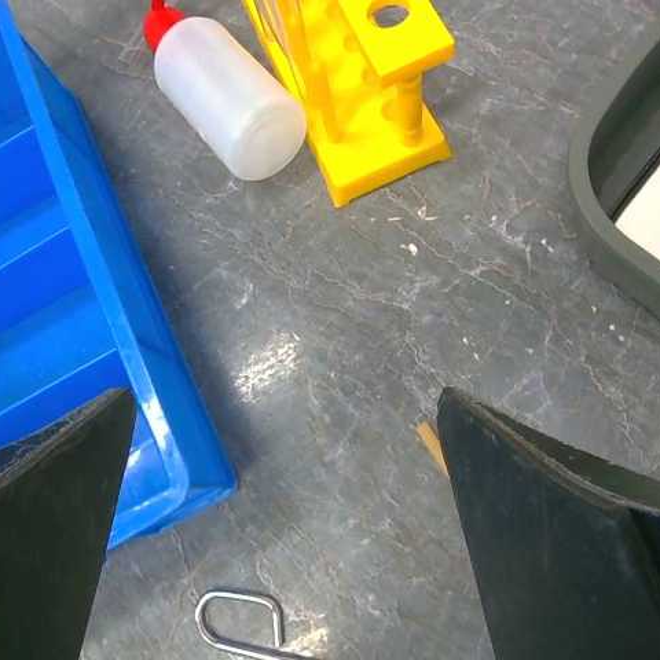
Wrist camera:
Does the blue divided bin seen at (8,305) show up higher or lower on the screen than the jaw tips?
higher
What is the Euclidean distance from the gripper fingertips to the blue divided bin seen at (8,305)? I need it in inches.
10.5
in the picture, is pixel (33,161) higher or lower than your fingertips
higher
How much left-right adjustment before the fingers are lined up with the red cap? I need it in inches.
left 3.5
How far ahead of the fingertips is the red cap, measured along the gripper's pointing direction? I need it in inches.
12.3
